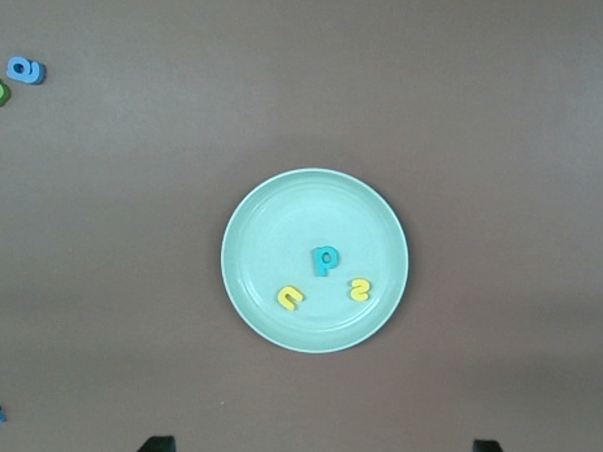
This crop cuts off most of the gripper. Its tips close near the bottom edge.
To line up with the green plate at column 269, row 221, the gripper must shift left.
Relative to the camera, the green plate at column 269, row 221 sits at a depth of 0.544m.
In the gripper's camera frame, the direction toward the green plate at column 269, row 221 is up.
